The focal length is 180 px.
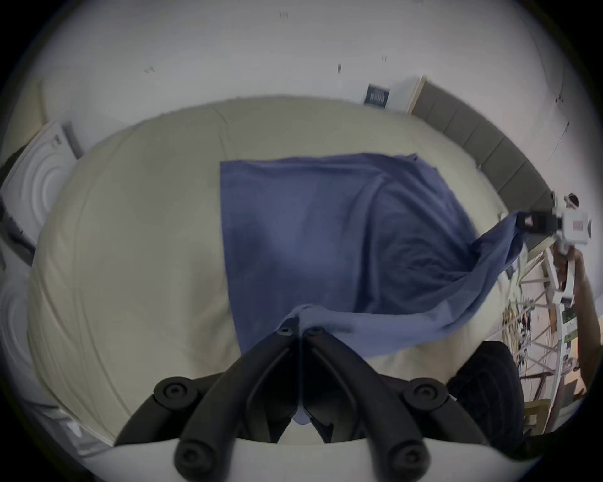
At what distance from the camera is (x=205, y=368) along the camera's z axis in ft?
0.53

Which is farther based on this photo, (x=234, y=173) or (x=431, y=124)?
(x=431, y=124)

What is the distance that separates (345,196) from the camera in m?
0.31

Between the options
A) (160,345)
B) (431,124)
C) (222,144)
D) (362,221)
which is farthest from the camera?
(431,124)

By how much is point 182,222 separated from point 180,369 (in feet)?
0.72

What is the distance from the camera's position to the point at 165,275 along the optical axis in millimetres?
206

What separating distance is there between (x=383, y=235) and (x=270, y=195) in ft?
0.66

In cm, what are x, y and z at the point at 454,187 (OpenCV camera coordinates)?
(53.6, -19.0, 45.8)

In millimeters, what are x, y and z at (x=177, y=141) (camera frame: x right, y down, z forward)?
(-345, -278, 367)

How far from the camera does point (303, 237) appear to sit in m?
0.25

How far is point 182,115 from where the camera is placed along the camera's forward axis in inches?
18.55

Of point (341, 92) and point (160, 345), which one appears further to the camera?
point (341, 92)

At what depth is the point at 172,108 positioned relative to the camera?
0.56 m

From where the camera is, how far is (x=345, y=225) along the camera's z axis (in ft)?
0.89

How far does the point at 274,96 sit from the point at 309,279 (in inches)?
33.23

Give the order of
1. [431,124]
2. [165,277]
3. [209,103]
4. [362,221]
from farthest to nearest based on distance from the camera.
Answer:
[431,124]
[209,103]
[362,221]
[165,277]

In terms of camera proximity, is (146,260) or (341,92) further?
(341,92)

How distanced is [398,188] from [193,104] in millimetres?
964

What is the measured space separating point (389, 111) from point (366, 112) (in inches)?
10.74

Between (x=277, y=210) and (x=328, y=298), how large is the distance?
15.0cm

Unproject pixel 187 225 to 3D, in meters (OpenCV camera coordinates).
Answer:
(-0.184, -0.026, 0.249)

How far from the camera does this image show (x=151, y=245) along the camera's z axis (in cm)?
22.2

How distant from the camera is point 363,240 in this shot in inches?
10.28
